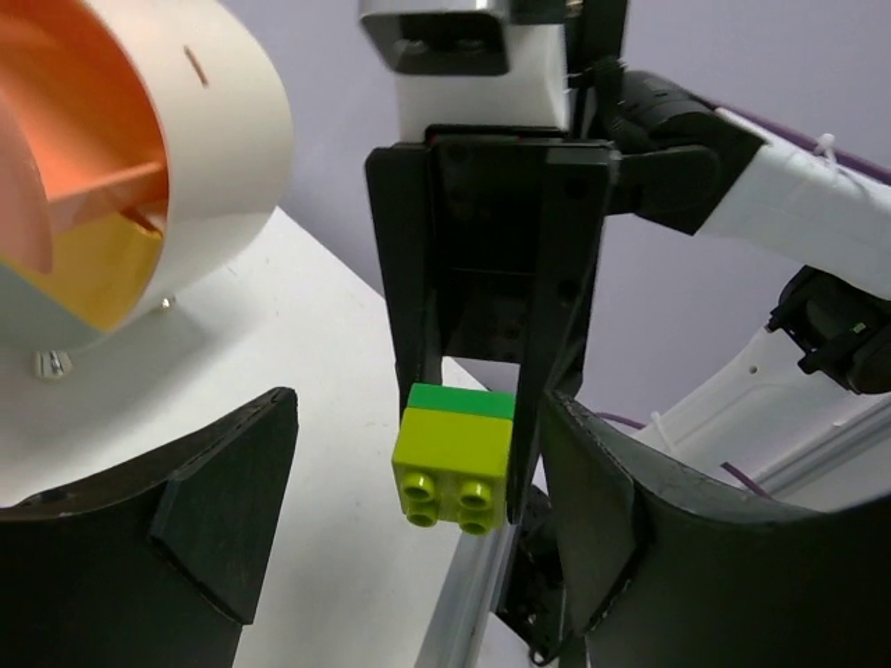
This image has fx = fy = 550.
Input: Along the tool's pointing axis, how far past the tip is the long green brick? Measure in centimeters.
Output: 1.0
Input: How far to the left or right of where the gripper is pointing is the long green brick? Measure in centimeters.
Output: 0.5 right
